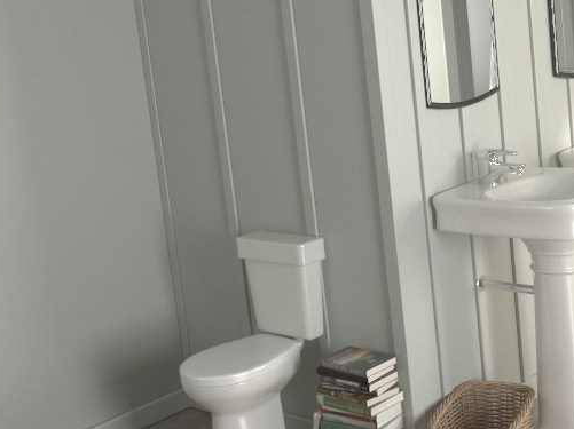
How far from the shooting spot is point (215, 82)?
3630 millimetres

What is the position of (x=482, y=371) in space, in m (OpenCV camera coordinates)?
(0.69, 0.55, 3.59)

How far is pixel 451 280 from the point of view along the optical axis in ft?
11.3

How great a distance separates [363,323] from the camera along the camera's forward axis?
339 cm

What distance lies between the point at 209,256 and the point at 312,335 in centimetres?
64

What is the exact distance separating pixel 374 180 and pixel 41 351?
138 cm

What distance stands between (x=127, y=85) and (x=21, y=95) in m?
0.46

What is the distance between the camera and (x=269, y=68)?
344 centimetres

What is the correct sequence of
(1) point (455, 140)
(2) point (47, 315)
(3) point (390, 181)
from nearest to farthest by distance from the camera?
(3) point (390, 181)
(1) point (455, 140)
(2) point (47, 315)

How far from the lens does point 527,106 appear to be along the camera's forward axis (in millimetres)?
3716

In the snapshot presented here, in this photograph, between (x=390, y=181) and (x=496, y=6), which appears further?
(x=496, y=6)

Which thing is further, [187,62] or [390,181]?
[187,62]

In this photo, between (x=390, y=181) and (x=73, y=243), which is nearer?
(x=390, y=181)

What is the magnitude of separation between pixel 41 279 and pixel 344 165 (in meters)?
1.19

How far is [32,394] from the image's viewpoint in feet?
12.0

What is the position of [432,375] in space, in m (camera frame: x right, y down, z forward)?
(0.48, 0.54, 3.39)

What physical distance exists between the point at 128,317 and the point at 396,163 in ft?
4.42

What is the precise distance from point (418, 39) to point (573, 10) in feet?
3.23

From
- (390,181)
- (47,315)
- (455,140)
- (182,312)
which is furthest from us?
(182,312)

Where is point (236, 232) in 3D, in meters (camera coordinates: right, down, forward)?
(-0.19, 0.07, 3.73)

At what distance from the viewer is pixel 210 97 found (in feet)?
12.1

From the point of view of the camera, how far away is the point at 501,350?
12.1ft

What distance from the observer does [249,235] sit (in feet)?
11.7
